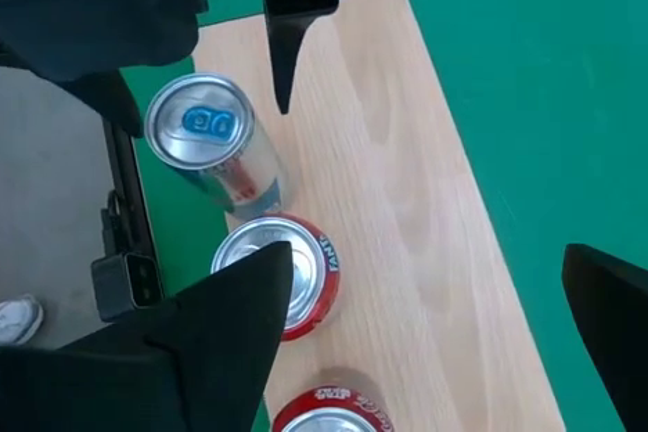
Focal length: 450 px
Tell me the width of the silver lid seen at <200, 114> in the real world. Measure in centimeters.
5.2

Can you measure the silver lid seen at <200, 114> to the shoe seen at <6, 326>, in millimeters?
1102

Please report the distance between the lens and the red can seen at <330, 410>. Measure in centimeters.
21.0

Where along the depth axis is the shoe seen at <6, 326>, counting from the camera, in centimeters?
96.9

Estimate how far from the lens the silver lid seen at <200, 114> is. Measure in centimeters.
22.3

